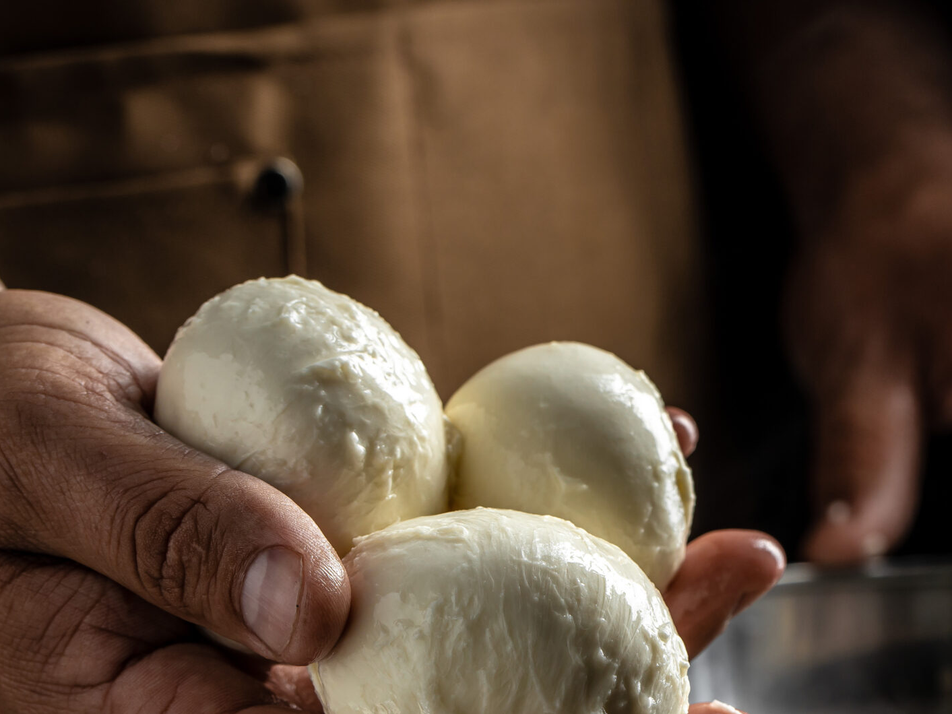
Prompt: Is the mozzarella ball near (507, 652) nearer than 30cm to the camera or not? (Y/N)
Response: N.

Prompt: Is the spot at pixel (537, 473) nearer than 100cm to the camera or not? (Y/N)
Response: Y.

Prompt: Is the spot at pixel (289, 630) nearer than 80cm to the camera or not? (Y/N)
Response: Y.

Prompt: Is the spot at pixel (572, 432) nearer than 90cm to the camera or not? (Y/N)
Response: Y.

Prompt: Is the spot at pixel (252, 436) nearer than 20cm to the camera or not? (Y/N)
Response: N.

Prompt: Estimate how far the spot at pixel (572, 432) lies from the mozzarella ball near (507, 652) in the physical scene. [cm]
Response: 7.0

